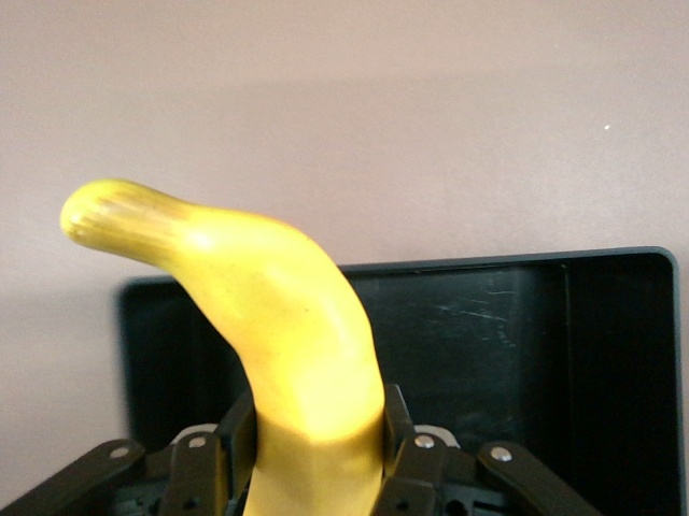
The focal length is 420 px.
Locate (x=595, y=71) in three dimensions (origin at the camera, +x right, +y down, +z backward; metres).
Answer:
(0.197, -0.152, -0.328)

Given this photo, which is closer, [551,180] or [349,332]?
[349,332]

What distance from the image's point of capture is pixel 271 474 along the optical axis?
12.9 cm

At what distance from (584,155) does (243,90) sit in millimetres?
274

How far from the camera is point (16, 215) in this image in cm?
32.4

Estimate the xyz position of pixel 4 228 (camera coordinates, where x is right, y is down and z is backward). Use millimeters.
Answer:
(-269, -27, -324)

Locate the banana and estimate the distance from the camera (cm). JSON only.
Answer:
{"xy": [269, 313], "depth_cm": 11.2}

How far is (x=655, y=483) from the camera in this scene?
0.881ft

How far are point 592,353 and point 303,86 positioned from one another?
30.1cm

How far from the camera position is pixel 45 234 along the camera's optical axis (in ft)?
1.06

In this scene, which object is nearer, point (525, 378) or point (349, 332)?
point (349, 332)

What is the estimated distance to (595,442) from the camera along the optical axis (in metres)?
0.31

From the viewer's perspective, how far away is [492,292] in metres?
0.33

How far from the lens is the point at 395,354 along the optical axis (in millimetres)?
331

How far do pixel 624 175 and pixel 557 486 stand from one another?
317 mm

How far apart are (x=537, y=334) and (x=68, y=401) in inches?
14.92

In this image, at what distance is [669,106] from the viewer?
331 mm

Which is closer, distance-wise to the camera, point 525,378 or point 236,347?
point 236,347
